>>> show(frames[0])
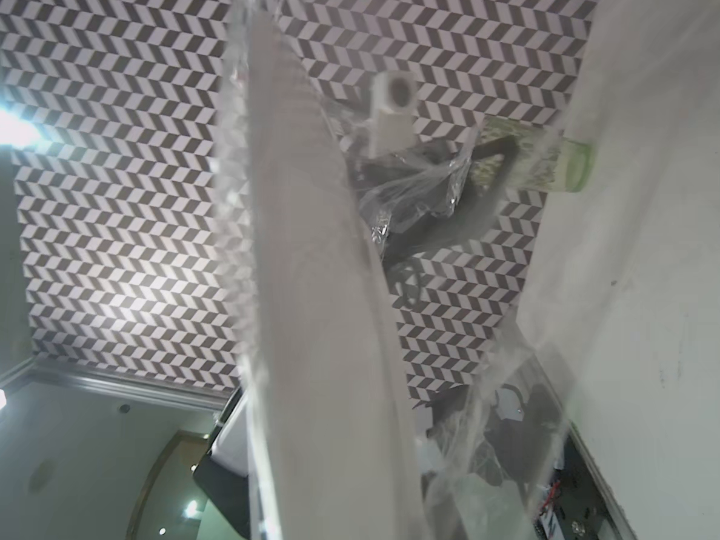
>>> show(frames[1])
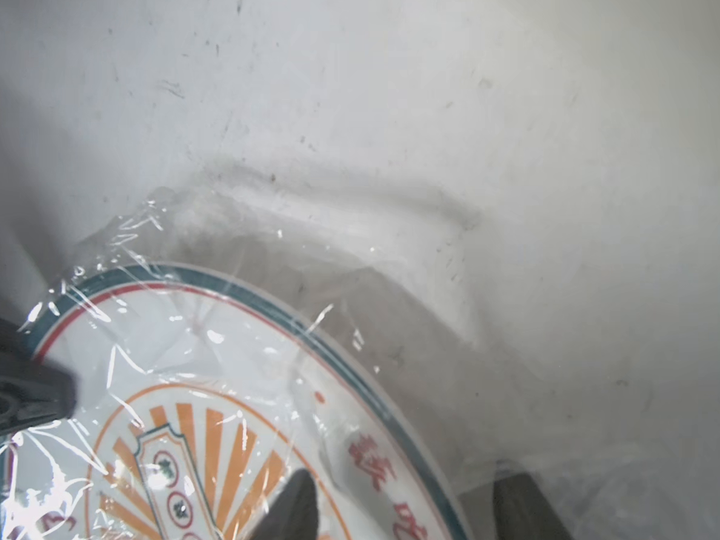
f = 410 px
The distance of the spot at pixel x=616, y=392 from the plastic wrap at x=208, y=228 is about 114 millimeters.
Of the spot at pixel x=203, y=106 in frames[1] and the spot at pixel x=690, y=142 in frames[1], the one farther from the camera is the spot at pixel x=203, y=106 in frames[1].
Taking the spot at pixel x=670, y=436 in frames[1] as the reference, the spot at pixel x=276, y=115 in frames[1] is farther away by 21 millimeters.
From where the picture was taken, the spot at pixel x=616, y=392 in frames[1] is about 93 millimeters away.
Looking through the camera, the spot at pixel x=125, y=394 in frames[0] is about 770 millimeters away.
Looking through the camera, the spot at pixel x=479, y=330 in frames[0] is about 695 millimeters away.
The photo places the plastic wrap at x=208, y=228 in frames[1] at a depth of 124 millimeters.
